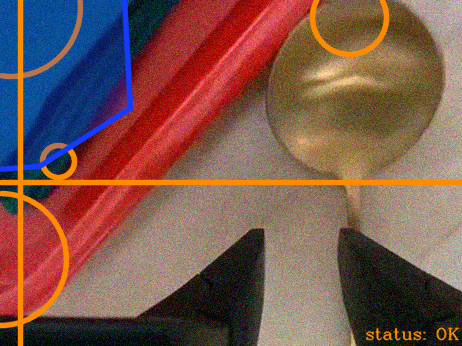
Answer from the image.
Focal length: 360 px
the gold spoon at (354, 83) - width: 4.8cm
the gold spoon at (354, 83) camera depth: 10.3cm
